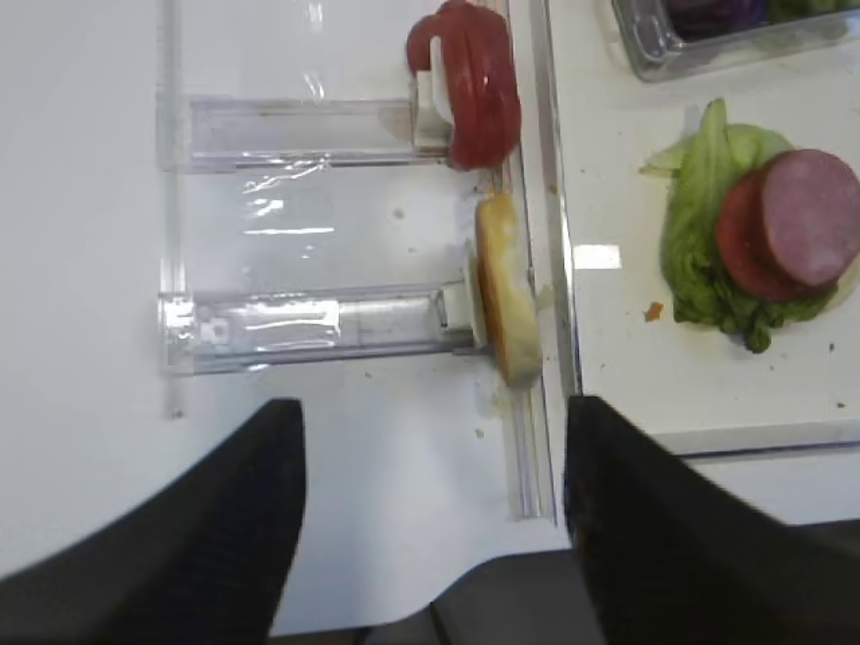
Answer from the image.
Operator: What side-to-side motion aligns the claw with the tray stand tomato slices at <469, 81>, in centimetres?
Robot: right: 1.9 centimetres
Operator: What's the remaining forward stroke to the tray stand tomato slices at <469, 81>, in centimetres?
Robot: 21.3 centimetres
